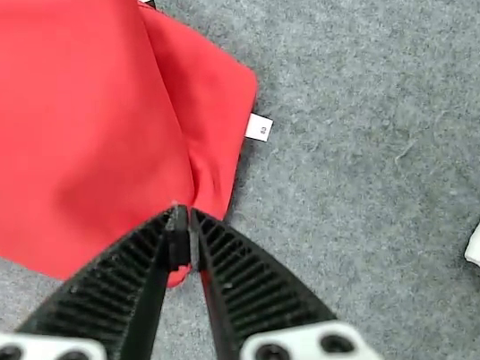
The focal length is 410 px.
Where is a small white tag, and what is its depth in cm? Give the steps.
Position in the image: (259, 128)
Edge pixels: (247, 124), (270, 130)
Size in the image = √((270 − 247)² + (130 − 124)²) = 24 px
True size ≈ 1.5 cm
Distance = focal length × true size ÷ size in the image = 410 × 1.5 ÷ 24 = 25.6 cm
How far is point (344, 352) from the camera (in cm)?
7.4
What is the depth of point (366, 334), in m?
0.284
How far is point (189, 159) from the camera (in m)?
0.245
